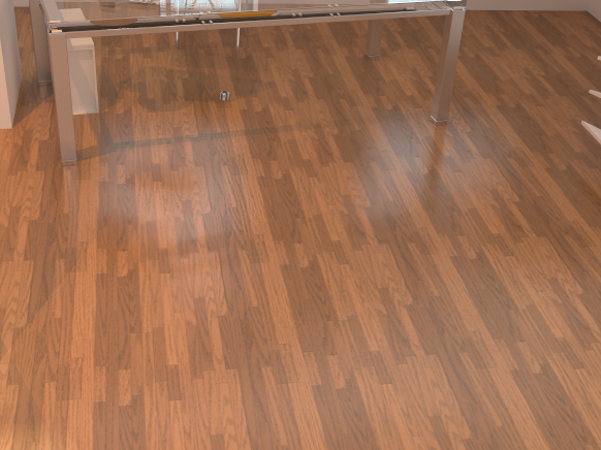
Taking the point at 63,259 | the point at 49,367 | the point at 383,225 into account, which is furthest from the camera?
the point at 383,225

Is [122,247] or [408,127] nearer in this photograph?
[122,247]

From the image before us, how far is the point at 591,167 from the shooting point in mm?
5089

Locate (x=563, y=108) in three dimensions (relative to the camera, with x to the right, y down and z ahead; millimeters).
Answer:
(1653, -730, 5734)

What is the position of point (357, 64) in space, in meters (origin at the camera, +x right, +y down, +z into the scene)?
(0.38, -1.07, 6.13)

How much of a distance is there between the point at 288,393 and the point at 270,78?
2890mm

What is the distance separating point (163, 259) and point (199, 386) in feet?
2.79

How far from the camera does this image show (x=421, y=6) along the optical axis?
4.99 m

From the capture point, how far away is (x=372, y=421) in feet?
10.8

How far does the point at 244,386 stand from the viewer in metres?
3.43

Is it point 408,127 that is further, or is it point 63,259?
point 408,127

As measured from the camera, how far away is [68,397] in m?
3.33

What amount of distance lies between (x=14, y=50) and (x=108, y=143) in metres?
0.92

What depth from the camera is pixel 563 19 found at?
717 cm

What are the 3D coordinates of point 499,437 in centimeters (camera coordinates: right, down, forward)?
(72, 77, 327)

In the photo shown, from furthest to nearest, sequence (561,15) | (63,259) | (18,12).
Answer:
(561,15)
(18,12)
(63,259)

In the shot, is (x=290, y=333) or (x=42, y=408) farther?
(x=290, y=333)

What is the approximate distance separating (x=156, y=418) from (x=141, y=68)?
10.2 feet

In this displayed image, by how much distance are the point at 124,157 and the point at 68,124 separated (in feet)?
1.13

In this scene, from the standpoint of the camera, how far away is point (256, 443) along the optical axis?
3185 millimetres

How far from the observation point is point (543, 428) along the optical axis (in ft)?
10.9

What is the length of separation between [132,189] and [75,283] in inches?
31.9

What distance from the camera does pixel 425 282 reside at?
4.06 m
